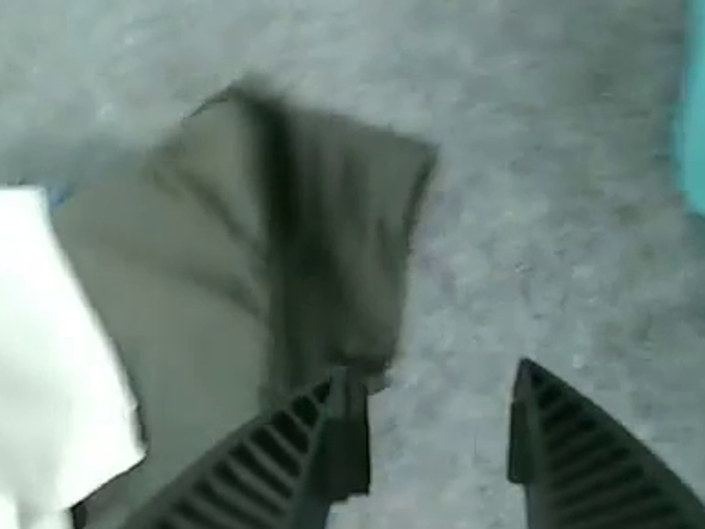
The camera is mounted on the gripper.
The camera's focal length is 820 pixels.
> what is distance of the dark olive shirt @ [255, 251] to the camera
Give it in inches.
roughly 9.5 inches
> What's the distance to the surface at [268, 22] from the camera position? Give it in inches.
roughly 11.5 inches
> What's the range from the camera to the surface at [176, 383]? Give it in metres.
roughly 0.236 metres
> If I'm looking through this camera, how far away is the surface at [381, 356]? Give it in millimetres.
roughly 268 millimetres
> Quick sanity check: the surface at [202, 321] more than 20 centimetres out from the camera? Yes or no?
yes
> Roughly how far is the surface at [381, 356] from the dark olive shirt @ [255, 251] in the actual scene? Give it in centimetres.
roughly 5.7 centimetres
